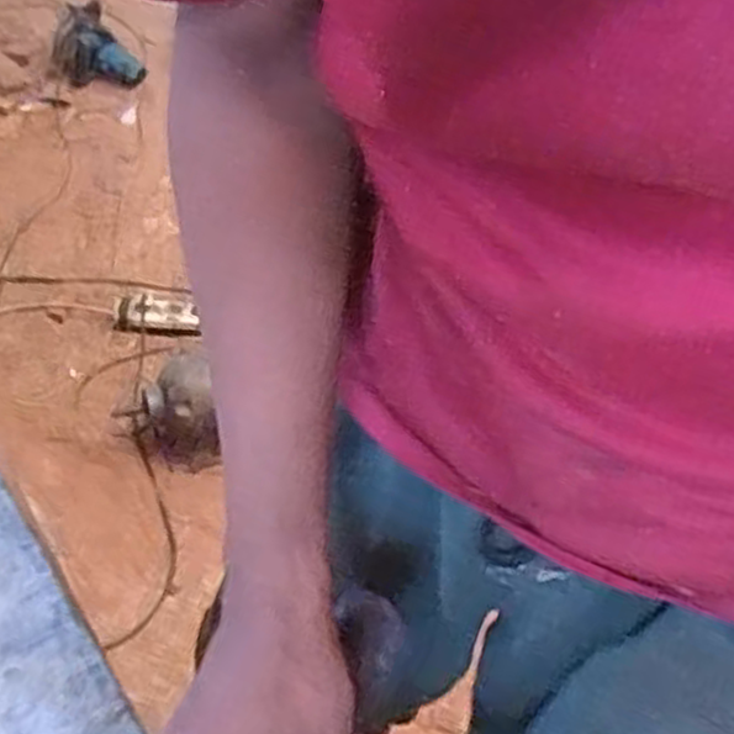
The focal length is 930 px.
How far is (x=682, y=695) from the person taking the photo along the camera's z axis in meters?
0.490

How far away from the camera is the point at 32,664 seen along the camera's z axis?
464 millimetres

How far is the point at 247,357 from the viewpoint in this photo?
1.237 feet

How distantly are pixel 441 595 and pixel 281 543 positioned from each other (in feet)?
0.677

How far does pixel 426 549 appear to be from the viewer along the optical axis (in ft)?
1.699

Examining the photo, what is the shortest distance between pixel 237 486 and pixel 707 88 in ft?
0.769

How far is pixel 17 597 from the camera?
0.487m

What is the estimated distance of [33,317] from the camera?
1864 millimetres

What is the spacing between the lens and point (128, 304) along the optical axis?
1.855m

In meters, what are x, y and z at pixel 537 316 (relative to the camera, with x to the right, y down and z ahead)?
(0.054, -0.017, 0.317)

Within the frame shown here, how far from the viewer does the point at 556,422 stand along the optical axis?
359mm

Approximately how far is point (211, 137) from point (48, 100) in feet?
7.983

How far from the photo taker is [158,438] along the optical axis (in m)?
1.626

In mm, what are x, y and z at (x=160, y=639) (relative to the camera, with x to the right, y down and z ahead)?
(-316, 411, 1381)

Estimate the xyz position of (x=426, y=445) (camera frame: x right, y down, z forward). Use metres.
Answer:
(0.026, 0.037, 0.450)

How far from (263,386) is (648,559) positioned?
18.4 cm
